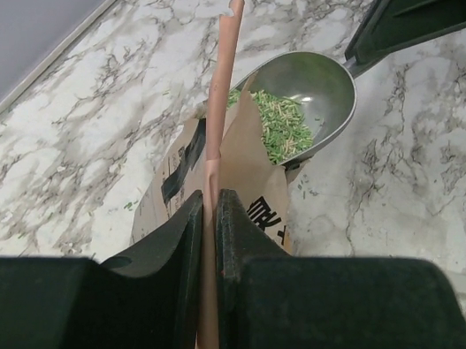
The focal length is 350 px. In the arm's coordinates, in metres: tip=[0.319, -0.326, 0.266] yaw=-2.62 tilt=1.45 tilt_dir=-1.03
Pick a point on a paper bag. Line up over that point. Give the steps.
Paper bag: pixel (258, 181)
Spot straight below the gripper: (212, 197)
Error right in the image ≈ 0.020 m
Error up in the image ≈ 0.029 m
Image right, in the arm's axes = (cos(yaw), sin(yaw)) = (cos(-2.62), sin(-2.62)) = (-0.867, -0.498)
Image up, in the arm's axes = (-sin(yaw), cos(yaw)) = (0.498, -0.867)
Move = error right * image right + error up * image up = 0.020 * (-0.867, -0.498) + 0.029 * (0.498, -0.867) = (-0.003, -0.035) m
Target = tip + move = (0.319, -0.326) + (-0.003, -0.035) = (0.316, -0.361) m
Distance to move = sqrt((-0.003)^2 + (-0.035)^2) = 0.035 m
Already lined up (within 0.02 m)? 0.035 >= 0.02, so no
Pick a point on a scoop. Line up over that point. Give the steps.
Scoop: pixel (308, 79)
Spot straight below the gripper: (212, 197)
Error right in the image ≈ 0.062 m
Error up in the image ≈ 0.128 m
Image right, in the arm's axes = (cos(yaw), sin(yaw)) = (cos(-2.62), sin(-2.62)) = (-0.867, -0.498)
Image up, in the arm's axes = (-sin(yaw), cos(yaw)) = (0.498, -0.867)
Move = error right * image right + error up * image up = 0.062 * (-0.867, -0.498) + 0.128 * (0.498, -0.867) = (0.010, -0.142) m
Target = tip + move = (0.319, -0.326) + (0.010, -0.142) = (0.329, -0.468) m
Distance to move = sqrt(0.010^2 + (-0.142)^2) = 0.142 m
Already lined up (within 0.02 m)? 0.142 >= 0.02, so no
